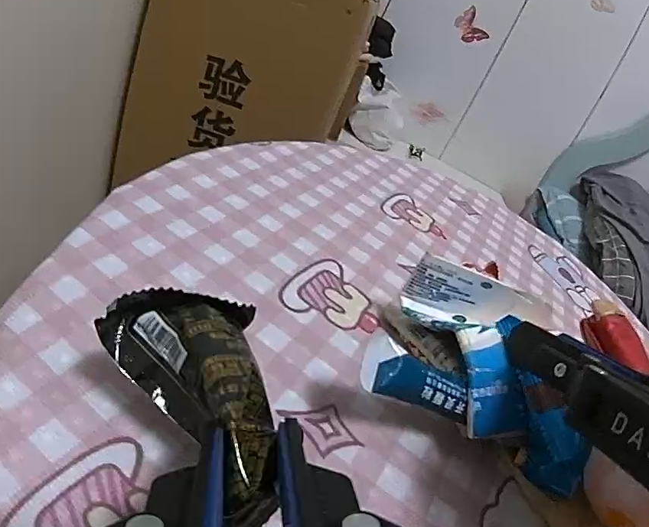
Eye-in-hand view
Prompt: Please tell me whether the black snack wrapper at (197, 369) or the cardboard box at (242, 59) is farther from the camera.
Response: My answer is the cardboard box.

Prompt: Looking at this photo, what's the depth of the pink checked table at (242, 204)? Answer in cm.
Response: 26.9 cm.

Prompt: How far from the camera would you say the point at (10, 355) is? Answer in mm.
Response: Approximately 134 mm.

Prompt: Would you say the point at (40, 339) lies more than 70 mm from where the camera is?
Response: Yes.

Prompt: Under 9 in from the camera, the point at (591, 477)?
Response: Yes.

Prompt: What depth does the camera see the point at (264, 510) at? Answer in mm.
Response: Approximately 105 mm.

